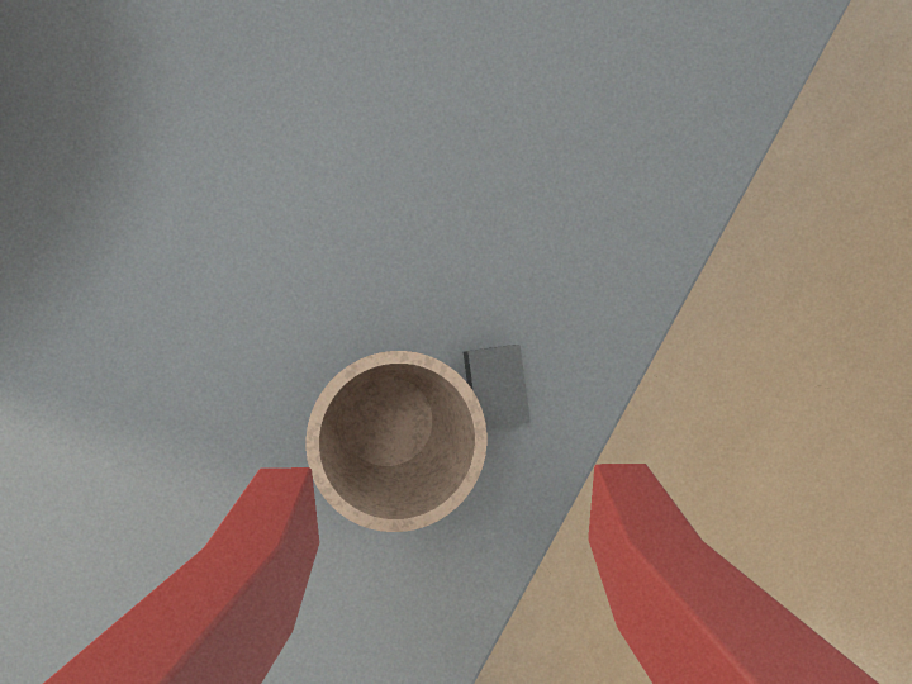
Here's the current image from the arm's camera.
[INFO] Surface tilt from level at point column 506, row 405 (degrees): 0
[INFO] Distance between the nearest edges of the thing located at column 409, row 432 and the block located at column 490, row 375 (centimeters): 1.1
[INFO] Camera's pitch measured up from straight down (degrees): 10
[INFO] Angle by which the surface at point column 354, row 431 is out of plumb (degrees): 90
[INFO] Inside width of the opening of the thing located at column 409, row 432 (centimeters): 4.3
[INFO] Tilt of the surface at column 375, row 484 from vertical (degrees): 8
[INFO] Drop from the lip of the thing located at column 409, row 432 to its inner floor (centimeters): 5.1
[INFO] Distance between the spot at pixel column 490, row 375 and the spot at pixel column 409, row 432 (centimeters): 3.6
